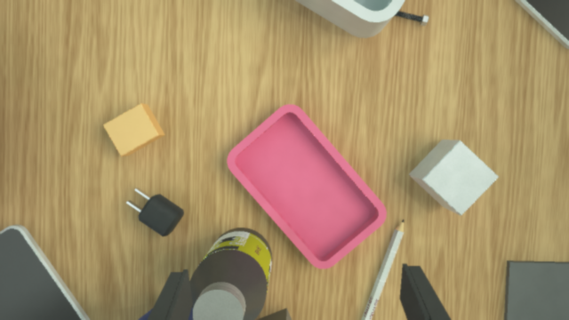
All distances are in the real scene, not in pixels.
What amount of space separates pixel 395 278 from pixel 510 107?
0.173m

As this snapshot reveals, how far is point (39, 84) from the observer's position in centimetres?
36.8

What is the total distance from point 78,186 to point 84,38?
125 mm

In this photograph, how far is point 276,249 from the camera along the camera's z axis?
37.2 centimetres

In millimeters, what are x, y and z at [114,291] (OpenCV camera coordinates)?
(-148, 114, 377)

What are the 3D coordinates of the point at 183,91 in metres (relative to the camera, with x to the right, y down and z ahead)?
(-0.085, -0.058, 0.365)

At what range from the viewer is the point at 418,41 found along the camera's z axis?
0.358 m

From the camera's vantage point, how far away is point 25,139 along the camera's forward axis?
1.217 feet

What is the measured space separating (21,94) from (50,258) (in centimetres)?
14.2

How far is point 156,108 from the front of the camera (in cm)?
36.7

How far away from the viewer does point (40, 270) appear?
369 mm

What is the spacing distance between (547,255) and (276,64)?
279 mm

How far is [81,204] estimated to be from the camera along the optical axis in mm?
373

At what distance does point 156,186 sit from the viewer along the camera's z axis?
371mm
